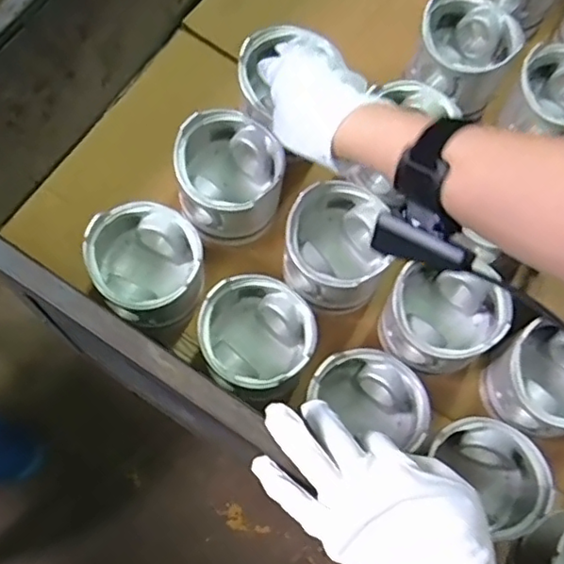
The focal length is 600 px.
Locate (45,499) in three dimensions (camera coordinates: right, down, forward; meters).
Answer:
(-0.426, 0.394, 1.013)

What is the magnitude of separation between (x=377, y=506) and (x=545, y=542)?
226mm

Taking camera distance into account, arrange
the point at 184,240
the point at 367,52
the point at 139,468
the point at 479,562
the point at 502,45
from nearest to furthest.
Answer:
the point at 479,562, the point at 184,240, the point at 502,45, the point at 367,52, the point at 139,468

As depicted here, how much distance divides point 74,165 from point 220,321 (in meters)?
0.253

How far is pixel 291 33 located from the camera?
643 millimetres

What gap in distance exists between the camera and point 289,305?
542 millimetres

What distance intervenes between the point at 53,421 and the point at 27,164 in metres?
0.588

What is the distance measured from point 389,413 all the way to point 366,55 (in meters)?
0.550

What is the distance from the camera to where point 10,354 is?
3.620 ft

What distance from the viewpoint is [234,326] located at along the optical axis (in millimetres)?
576

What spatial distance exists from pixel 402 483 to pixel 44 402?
86.6 centimetres

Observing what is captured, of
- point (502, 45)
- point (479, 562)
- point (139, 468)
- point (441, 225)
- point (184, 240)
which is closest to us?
point (479, 562)

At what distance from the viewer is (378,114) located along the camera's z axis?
424mm

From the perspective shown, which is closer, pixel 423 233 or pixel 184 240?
pixel 423 233

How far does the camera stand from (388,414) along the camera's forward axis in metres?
0.557

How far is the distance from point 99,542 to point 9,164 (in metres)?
0.691

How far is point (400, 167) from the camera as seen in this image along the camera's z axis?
407mm

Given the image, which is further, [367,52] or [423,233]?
[367,52]

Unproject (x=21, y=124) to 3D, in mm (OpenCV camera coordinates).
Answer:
(-249, -144, 588)

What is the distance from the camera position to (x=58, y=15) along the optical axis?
1.886 ft

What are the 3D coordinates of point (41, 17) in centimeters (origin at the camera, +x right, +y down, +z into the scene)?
(-21.3, -22.6, 56.0)

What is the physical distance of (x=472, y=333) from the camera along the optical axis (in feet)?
1.955
